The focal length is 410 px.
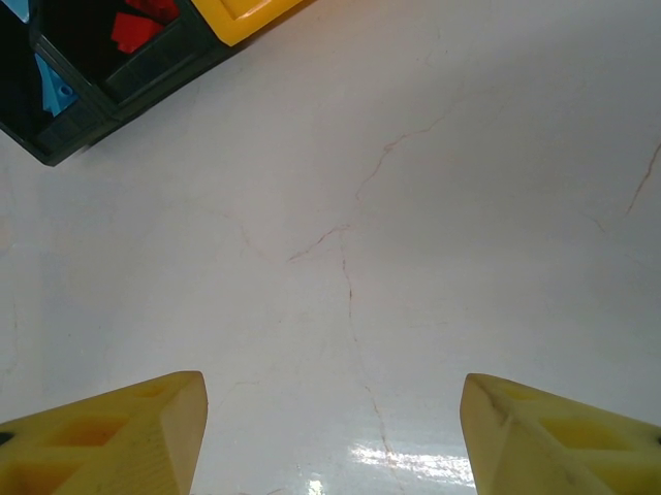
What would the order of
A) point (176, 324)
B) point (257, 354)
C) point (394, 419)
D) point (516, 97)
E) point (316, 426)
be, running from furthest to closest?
point (176, 324) > point (257, 354) > point (316, 426) > point (394, 419) > point (516, 97)

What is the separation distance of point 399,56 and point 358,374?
0.160 metres

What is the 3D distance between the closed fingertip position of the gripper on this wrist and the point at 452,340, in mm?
101

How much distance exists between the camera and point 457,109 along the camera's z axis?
18.1cm

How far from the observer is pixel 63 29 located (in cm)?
27.0

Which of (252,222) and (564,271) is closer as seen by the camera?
(564,271)

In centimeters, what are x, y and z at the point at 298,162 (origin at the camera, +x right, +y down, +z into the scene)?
(-1.7, -4.9, 23.3)

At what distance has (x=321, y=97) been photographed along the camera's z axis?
22.5cm

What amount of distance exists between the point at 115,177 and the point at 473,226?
1.014ft

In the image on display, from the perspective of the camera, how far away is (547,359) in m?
0.157

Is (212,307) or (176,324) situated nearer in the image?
(212,307)

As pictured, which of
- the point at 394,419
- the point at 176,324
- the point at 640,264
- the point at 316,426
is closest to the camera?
the point at 640,264

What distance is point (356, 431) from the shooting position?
205mm

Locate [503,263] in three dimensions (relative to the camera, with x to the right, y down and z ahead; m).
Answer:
(0.073, 0.007, 0.168)

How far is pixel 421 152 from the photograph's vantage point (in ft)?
0.625

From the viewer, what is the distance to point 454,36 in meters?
0.183

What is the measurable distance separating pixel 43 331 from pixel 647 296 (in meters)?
0.506

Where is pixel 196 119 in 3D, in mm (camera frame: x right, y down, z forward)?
(-94, -92, 289)

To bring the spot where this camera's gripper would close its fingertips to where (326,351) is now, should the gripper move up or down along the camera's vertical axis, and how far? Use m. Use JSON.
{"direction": "down", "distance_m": 0.022}

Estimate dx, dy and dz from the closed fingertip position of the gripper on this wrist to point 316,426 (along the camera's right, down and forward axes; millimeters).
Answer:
(-8, 63, 125)

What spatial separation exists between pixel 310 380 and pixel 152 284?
6.34 inches

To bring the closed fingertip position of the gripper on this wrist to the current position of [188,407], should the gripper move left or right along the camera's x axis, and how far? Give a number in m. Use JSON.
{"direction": "left", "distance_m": 0.031}

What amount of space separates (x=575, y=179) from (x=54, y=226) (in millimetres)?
464

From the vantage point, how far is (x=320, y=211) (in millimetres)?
223

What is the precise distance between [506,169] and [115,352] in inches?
13.00

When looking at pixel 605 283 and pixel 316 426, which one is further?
pixel 316 426

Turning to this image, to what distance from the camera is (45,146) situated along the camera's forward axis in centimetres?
35.0
